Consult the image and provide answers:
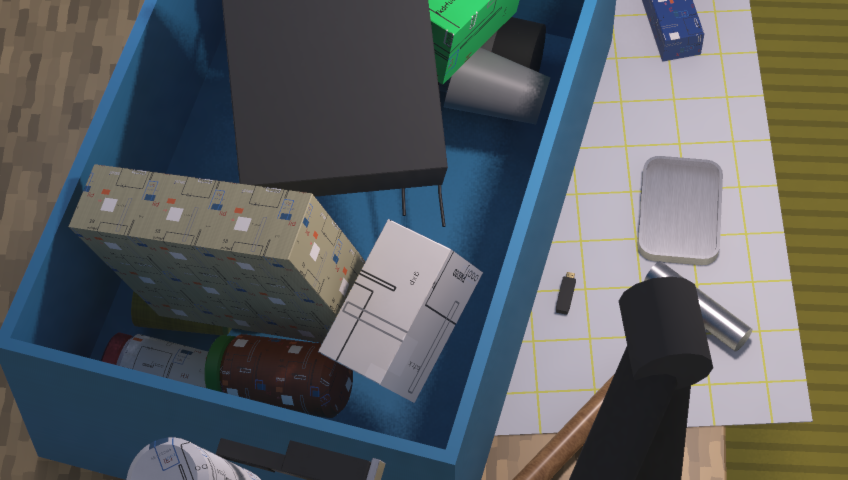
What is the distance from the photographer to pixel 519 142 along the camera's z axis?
211.7 centimetres

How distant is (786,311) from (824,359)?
1045mm

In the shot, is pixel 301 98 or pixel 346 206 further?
pixel 346 206

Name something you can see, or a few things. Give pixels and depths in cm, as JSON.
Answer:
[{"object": "cup", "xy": [497, 88], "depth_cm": 201.9}]

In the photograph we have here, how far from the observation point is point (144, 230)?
1780 mm

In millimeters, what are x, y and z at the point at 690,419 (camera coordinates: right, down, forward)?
(247, 167, 1963)

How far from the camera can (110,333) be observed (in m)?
2.014

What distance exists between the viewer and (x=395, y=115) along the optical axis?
73.27 inches

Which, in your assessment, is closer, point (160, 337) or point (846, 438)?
point (160, 337)

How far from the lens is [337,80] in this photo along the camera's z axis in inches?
73.38

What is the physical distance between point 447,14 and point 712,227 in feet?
1.131

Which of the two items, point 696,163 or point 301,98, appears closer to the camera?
point 301,98

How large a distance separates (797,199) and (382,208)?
1.245 metres

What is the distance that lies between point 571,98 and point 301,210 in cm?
31.6

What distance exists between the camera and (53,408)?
1.842 m

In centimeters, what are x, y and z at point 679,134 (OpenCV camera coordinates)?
(25.7, -10.6, 212.3)

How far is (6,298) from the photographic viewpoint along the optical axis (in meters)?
2.040

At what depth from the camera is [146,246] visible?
1.794m
